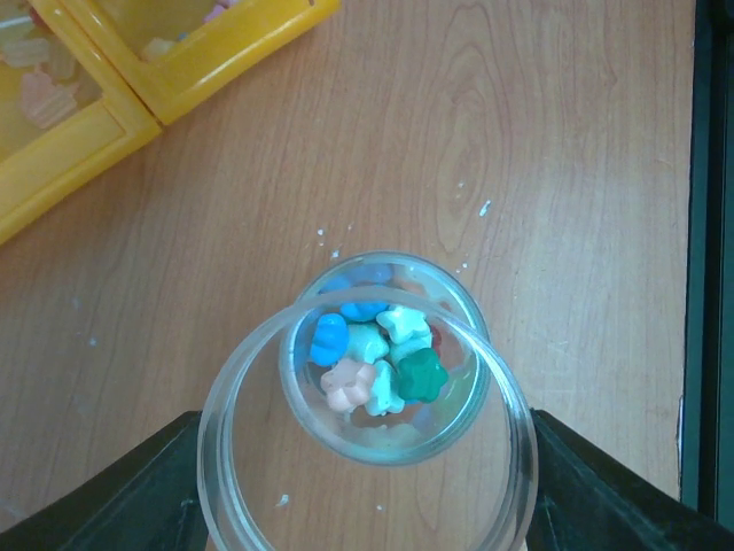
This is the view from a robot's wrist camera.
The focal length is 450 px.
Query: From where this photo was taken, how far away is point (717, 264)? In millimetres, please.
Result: 250 mm
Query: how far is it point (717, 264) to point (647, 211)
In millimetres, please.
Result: 48 mm
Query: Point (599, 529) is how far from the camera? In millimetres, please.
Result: 63 mm
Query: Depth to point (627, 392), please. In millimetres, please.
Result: 239 mm
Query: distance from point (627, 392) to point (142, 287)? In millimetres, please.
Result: 274 mm
